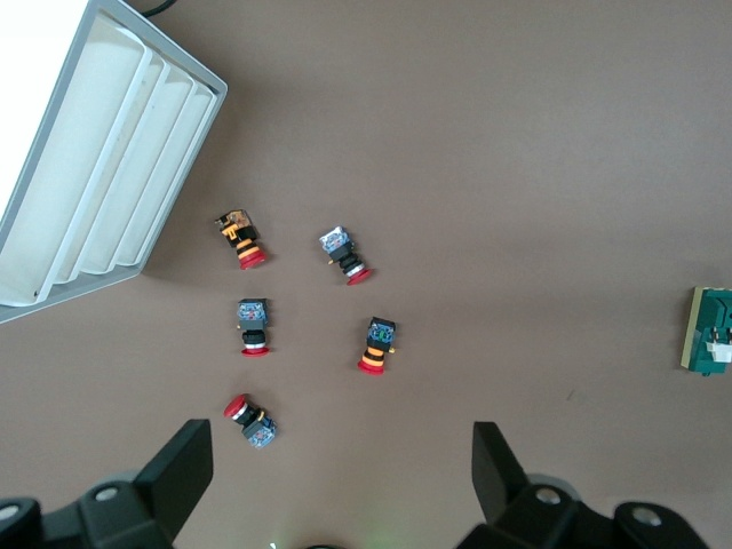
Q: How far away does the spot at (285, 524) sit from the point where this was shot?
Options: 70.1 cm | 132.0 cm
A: 70.1 cm
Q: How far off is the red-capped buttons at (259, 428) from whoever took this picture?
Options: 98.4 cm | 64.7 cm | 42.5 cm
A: 64.7 cm
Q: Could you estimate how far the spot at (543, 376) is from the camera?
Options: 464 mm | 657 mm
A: 657 mm
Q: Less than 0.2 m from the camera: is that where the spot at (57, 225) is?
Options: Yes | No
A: No
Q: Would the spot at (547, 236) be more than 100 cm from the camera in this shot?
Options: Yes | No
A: No
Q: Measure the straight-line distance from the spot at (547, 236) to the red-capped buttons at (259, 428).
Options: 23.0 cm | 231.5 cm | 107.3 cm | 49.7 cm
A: 49.7 cm
